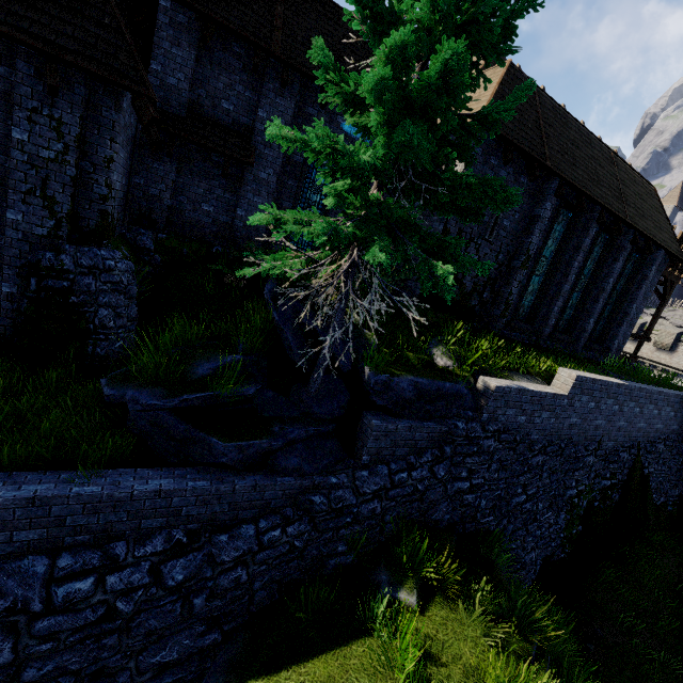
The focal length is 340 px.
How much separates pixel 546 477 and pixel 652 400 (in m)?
5.42

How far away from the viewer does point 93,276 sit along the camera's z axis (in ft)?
24.3

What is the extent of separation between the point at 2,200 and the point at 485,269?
9454 mm

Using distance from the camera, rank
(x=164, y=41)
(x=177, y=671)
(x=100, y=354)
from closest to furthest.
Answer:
(x=177, y=671) → (x=100, y=354) → (x=164, y=41)

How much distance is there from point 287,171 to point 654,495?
19040 millimetres

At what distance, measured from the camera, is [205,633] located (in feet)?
19.2

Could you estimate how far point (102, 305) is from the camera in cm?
756

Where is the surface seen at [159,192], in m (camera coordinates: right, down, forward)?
(-5.37, -4.39, 10.07)

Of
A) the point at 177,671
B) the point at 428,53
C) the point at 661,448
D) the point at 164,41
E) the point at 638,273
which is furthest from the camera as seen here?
the point at 638,273

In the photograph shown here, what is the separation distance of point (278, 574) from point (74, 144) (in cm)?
918

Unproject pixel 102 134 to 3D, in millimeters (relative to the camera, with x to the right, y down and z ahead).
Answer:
(-4905, -4247, 7023)

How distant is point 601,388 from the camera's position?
10.0 m

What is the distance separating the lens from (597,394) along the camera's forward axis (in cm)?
1002

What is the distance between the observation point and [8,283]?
704cm

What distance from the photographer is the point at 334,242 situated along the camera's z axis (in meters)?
4.68

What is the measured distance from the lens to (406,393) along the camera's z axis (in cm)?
725

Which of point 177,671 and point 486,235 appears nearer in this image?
point 177,671

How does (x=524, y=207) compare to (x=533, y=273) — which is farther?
(x=533, y=273)

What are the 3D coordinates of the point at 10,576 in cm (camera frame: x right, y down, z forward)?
(-440, 312, 453)

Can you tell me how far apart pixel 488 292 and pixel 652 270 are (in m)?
10.4

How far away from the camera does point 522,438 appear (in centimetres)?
908

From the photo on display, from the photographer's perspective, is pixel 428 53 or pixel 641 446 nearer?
pixel 428 53

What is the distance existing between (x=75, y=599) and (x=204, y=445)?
247 centimetres
